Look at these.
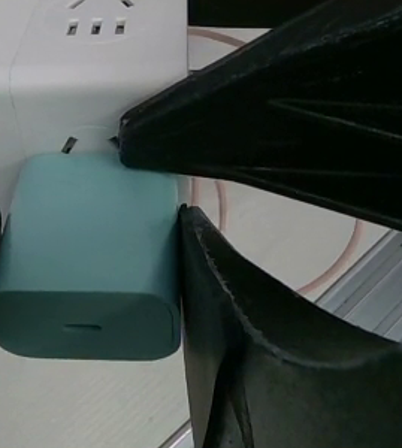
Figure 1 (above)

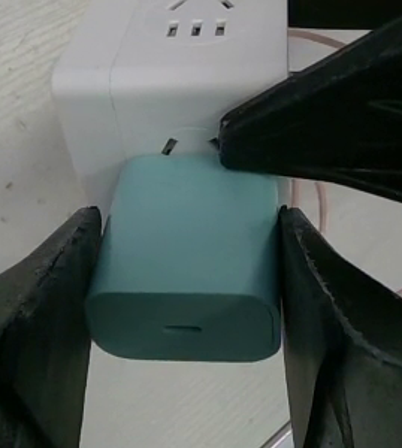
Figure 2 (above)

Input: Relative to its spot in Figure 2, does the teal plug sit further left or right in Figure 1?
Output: left
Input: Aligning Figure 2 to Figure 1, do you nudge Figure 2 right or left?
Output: left
